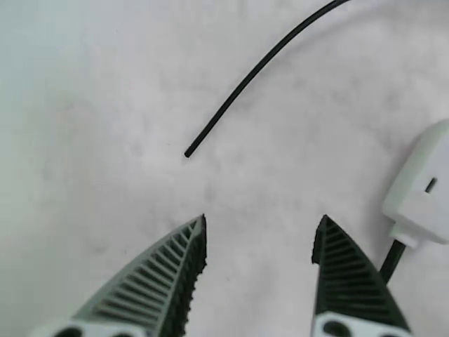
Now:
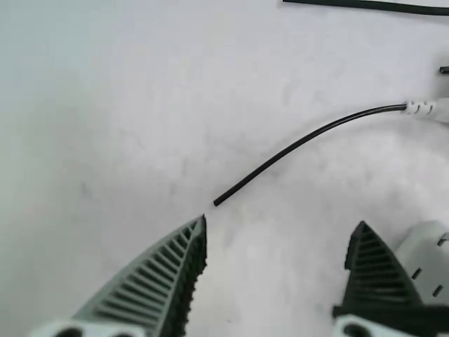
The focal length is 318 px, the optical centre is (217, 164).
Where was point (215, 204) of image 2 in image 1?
[187, 156]
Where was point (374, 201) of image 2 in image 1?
[366, 109]
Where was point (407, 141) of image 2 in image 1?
[395, 27]
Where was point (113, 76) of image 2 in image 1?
[44, 40]
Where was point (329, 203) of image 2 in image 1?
[314, 125]
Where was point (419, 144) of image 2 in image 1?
[411, 27]
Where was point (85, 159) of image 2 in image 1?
[38, 139]
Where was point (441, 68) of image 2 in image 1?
out of view
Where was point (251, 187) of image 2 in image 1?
[222, 127]
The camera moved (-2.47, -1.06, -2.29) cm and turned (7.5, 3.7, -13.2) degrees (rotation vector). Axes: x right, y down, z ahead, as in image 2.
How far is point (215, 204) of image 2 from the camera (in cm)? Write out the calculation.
Match in image 1: (187, 156)
Lens distortion: small
With the camera's turn undone = (187, 156) rotated by (-7.5, -3.7, 13.2) degrees = (164, 188)
Disparity in x = 164 - 215 = -51 px
Pixels from centre = 164 - 217 = -53 px
Depth = (focal length · move right - pixels from centre · move ahead) / disparity = (318 · (-2.47) - (-53) · (-2.29)) / (-51) = (-785.46 - 121.37) / (-51) = -906.83 / (-51) = 17.8 cm
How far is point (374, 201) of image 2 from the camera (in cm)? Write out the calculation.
Match in image 1: (366, 109)
Lens distortion: small
With the camera's turn undone = (366, 109) rotated by (-7.5, -3.7, 13.2) degrees = (344, 184)
Disparity in x = 344 - 374 = -30 px
Pixels from centre = 344 - 217 = 127 px
Depth = (focal length · move right - pixels from centre · move ahead) / disparity = (318 · (-2.47) - 127 · (-2.29)) / (-30) = (-785.46 - (-290.83)) / (-30) = -494.63 / (-30) = 16.5 cm
